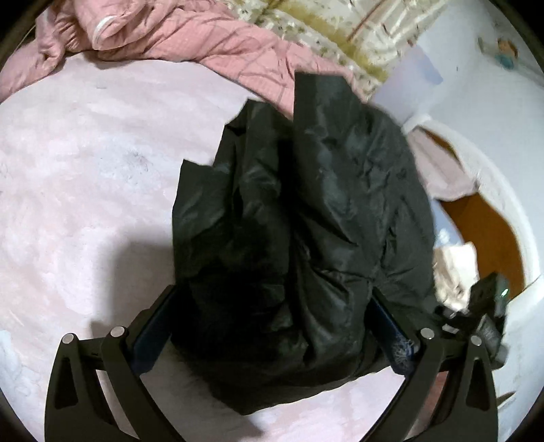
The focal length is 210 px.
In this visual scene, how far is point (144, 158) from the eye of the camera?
0.545 feet

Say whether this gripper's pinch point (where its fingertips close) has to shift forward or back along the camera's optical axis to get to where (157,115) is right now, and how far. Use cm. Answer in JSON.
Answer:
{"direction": "forward", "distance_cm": 8.1}

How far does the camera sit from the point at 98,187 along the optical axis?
124 mm

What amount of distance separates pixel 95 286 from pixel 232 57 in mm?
567

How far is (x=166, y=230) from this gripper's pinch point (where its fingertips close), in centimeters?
8.6

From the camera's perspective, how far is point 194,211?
131 mm

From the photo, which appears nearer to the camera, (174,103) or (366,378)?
(366,378)

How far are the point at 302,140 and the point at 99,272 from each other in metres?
0.147

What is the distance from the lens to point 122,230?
4.82 inches

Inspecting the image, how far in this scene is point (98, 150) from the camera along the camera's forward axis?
0.452 ft

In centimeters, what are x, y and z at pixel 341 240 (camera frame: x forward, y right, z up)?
(9.6, 3.4, -0.6)

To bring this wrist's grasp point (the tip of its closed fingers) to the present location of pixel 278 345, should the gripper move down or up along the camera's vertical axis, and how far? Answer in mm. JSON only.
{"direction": "down", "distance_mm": 18}

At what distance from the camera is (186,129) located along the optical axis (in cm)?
22.8

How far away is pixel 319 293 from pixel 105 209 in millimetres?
155

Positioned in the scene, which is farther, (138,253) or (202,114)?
(202,114)

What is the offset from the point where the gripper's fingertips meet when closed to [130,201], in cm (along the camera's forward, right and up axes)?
(0.7, -11.0, 5.5)

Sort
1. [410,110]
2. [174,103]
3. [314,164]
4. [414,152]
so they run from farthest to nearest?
[410,110]
[414,152]
[174,103]
[314,164]

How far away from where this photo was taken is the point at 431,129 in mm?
1016

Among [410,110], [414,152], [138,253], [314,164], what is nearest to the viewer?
[314,164]

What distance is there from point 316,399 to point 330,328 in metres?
0.097

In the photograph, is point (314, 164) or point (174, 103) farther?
point (174, 103)

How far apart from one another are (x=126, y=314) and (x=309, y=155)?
139 millimetres

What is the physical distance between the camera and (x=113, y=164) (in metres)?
0.141

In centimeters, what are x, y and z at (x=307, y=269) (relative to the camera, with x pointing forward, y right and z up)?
(9.4, 1.7, -1.9)

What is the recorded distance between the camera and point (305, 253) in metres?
0.098

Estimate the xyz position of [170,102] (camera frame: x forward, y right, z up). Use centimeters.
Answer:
(24.5, -15.0, 18.7)
